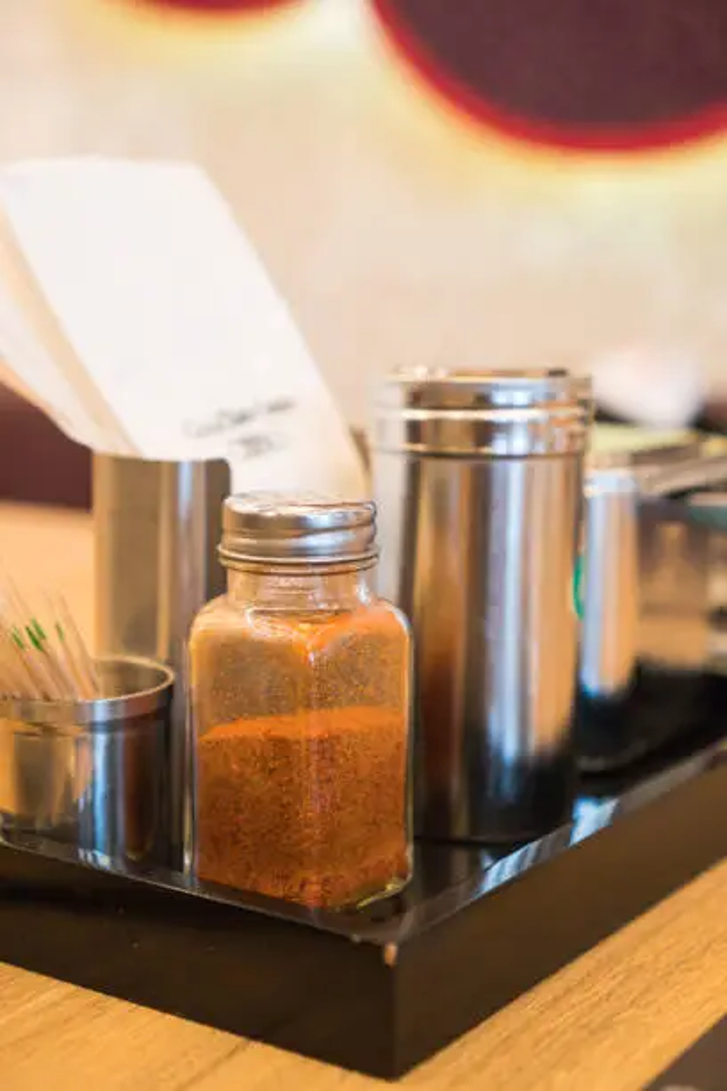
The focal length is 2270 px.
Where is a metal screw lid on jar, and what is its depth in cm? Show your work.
Pixel: (483, 412)
Opposite edges: (376, 412), (590, 412)
Apparent span = 590 - 376 = 214 px
Physical span ≈ 5.9 cm
Depth = focal length × physical span / apparent span = 2270 × 5.9 / 214 = 62.6 cm
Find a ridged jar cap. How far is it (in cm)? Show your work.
Pixel: (296, 530)
Opposite edges: (223, 528), (375, 532)
Apparent span = √((375 - 223)² + (532 - 528)²) = 152 px
Physical span ≈ 3.8 cm
Depth = focal length × physical span / apparent span = 2270 × 3.8 / 152 = 56.8 cm
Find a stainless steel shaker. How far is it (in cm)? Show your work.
Pixel: (487, 589)
Opposite edges: (476, 375), (498, 838)
Apparent span = √((498 - 476)² + (838 - 375)²) = 464 px
Physical span ≈ 13.0 cm
Depth = focal length × physical span / apparent span = 2270 × 13.0 / 464 = 63.6 cm
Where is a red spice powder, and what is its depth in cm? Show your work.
Pixel: (305, 804)
Opposite edges: (198, 817), (405, 794)
Apparent span = √((405 - 198)² + (817 - 794)²) = 208 px
Physical span ≈ 5.2 cm
Depth = focal length × physical span / apparent span = 2270 × 5.2 / 208 = 56.8 cm
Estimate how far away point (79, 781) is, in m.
0.587
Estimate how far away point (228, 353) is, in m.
0.666
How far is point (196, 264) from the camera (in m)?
0.673
